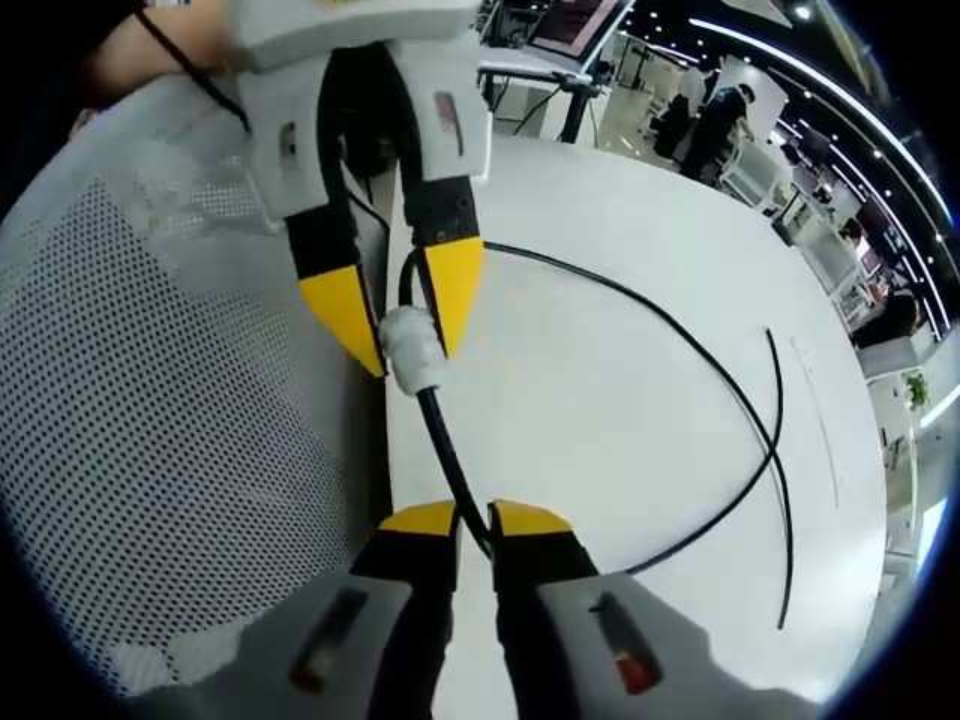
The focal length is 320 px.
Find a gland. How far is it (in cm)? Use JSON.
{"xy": [408, 341], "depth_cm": 10.4}
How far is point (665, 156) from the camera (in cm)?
277.1
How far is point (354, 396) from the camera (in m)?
0.21
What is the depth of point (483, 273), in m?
0.27
